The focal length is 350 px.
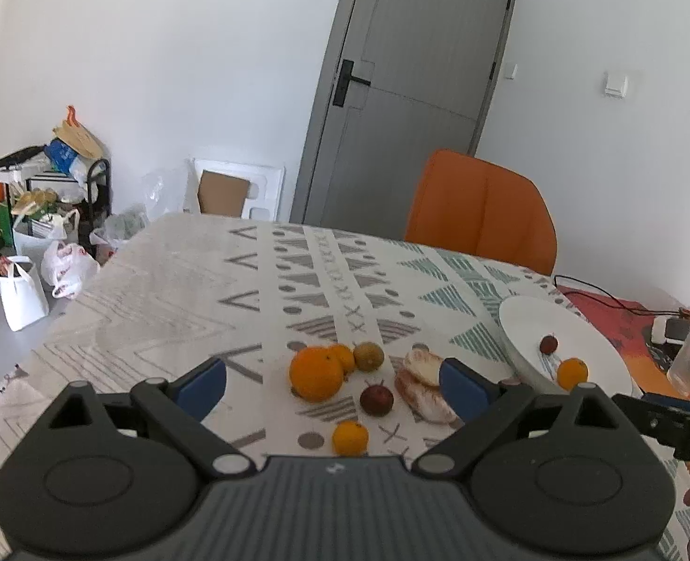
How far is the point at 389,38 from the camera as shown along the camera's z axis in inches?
53.23

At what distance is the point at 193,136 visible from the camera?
145.4 cm

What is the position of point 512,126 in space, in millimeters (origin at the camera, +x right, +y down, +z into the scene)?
(792, -719, 1394)

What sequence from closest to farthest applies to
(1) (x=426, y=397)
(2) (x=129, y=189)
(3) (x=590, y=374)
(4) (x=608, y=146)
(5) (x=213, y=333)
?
(1) (x=426, y=397), (5) (x=213, y=333), (3) (x=590, y=374), (4) (x=608, y=146), (2) (x=129, y=189)

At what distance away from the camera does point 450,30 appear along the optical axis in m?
1.35

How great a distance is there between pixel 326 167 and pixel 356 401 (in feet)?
5.00

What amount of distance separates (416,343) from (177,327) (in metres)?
0.23

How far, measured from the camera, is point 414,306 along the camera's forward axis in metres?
0.40

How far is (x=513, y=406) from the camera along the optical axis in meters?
0.08

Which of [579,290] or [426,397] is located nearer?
[426,397]

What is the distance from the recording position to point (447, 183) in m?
0.78

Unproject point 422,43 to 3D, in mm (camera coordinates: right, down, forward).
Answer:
(385, -1144, 1380)

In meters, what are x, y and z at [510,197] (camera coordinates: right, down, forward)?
(0.449, -0.224, 0.852)

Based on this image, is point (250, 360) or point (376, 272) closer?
point (250, 360)

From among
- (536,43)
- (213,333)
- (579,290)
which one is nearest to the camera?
(213,333)

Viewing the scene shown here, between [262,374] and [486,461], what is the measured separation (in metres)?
0.23

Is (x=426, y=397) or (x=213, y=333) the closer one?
(x=426, y=397)

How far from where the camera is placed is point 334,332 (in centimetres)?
32.5

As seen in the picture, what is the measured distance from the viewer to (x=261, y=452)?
0.667 feet

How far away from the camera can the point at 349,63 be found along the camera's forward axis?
1.39 meters

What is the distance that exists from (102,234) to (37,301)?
1.554 ft

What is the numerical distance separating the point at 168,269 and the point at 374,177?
1.48 metres

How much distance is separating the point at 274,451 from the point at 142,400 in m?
0.15
